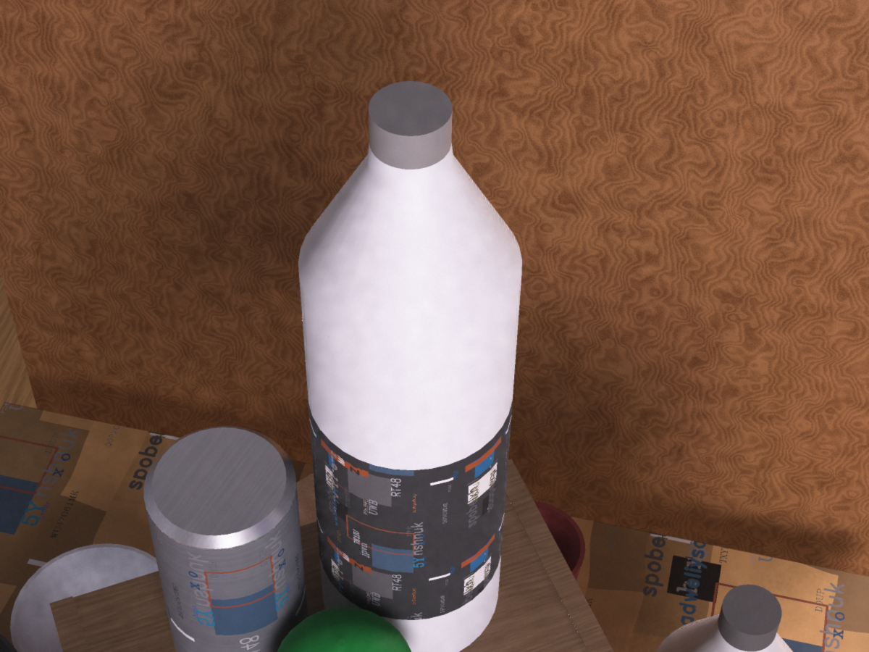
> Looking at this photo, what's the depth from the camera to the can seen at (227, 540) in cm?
The can seen at (227, 540) sits about 68.8 centimetres away.
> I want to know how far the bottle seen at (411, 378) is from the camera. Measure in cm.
Close to 62.6 centimetres.
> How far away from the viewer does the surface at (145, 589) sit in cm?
81.2 centimetres.
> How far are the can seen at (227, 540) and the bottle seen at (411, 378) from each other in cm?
I get 12.2 centimetres.
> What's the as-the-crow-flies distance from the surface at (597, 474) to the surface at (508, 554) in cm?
Around 47.3 centimetres, point to point.
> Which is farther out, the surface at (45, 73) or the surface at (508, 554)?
The surface at (45, 73).
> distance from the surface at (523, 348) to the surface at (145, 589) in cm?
approx 45.8 centimetres
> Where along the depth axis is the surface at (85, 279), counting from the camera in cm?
About 126.6 centimetres from the camera.
